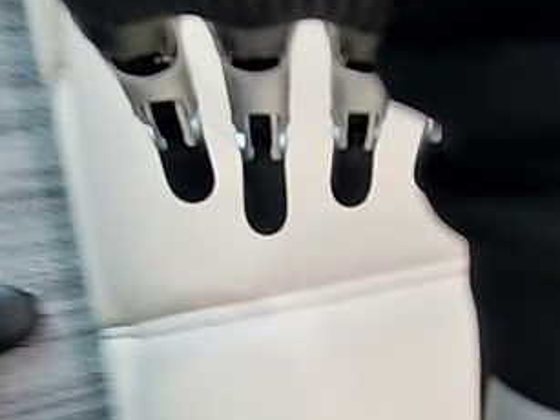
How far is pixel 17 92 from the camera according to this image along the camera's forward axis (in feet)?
1.991

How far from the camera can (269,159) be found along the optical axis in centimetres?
16.6

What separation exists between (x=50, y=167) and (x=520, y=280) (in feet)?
1.958

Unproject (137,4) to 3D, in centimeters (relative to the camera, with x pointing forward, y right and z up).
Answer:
(8.7, -2.0, 2.8)

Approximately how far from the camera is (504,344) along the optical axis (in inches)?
2.63

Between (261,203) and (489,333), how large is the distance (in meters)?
0.116

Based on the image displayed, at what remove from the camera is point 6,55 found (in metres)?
0.613

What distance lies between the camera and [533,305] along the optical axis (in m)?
0.062

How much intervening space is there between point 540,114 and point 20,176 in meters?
0.600

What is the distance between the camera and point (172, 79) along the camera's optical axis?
0.141 metres

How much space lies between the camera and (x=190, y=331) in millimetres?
271

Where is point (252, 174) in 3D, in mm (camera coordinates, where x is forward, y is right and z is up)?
(171, -8, 10)

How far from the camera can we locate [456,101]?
0.209 feet

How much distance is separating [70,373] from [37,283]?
94 mm

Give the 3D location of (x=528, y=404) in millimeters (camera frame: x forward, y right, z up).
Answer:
(67, 32, -25)

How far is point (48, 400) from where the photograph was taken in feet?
1.759
